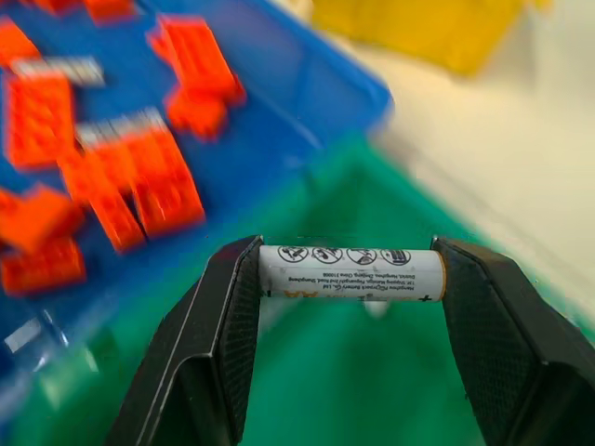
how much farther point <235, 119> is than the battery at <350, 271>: 143 millimeters
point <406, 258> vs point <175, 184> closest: Point <406, 258>
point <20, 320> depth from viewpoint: 163 millimeters
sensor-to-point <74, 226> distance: 186 millimeters
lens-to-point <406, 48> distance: 285 millimeters
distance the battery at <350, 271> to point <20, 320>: 158 millimeters
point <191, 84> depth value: 223 millimeters
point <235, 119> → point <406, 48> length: 153 millimeters
